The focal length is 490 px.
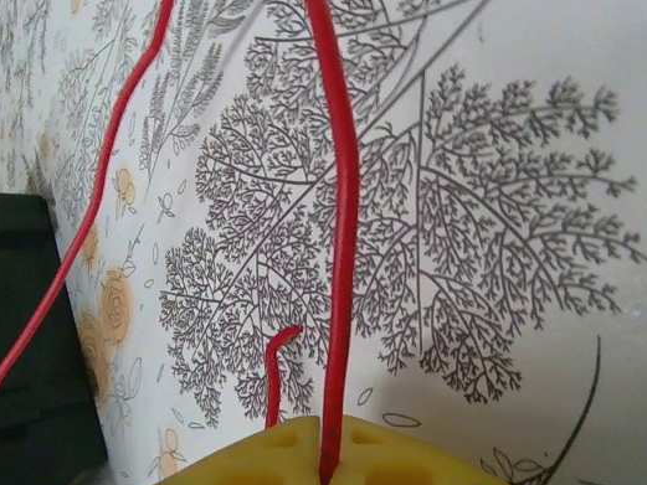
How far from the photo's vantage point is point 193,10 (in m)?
0.148

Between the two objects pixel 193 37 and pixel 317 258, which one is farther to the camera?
pixel 193 37

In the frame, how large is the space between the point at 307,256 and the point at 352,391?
3.2 cm

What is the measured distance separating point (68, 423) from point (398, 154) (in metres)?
0.190

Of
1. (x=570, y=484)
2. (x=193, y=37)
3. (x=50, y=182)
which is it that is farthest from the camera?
(x=50, y=182)

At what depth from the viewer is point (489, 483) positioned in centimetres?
6.6

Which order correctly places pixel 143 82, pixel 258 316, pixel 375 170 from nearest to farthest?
pixel 375 170 < pixel 258 316 < pixel 143 82

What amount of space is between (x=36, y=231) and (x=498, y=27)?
9.21 inches

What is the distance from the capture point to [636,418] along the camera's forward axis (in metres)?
0.068

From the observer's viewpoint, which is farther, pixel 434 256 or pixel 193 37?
pixel 193 37

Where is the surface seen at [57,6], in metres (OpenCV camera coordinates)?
(-0.130, -0.116, 0.237)

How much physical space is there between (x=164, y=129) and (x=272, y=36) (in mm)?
59

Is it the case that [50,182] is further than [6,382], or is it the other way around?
[50,182]

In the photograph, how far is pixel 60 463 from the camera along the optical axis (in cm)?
19.3

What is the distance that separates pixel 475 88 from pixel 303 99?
4.4 cm

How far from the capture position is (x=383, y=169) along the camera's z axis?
9.9cm

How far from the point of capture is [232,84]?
0.441 ft

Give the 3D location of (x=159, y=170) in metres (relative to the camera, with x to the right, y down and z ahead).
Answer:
(-0.056, -0.025, 0.166)

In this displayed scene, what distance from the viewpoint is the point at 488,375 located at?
3.27 inches

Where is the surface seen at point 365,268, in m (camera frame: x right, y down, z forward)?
(0.009, 0.006, 0.102)

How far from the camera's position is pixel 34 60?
0.269 meters

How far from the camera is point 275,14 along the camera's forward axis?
12.1cm

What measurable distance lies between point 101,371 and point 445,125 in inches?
7.40
